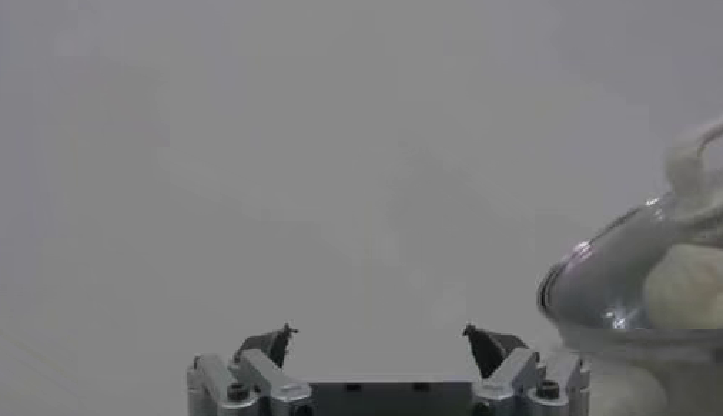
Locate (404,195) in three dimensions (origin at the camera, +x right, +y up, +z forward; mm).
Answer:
(53, 15, 593)

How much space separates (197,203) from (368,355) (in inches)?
11.17

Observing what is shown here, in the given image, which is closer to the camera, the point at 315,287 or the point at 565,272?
the point at 565,272

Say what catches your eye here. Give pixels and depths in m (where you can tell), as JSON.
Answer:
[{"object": "baozi", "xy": [702, 281]}, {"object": "cover", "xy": [609, 269], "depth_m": 0.372}]

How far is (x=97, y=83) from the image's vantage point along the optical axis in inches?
22.33

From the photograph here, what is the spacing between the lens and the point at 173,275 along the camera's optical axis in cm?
57.7

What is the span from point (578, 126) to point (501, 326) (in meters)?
0.28

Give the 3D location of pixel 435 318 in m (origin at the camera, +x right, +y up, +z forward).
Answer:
(0.093, -0.138, 0.584)

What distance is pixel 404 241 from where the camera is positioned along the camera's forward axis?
58.9 cm

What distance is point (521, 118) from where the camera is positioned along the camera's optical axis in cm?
60.7

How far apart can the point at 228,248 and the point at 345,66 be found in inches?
10.61

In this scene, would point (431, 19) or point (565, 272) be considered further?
point (431, 19)

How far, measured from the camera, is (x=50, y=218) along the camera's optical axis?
0.57 m

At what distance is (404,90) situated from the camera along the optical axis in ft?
1.96

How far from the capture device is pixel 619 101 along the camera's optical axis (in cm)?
61.9

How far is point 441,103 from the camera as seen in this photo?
600 mm

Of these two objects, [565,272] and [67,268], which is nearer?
[565,272]

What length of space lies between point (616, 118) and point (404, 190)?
0.29 meters
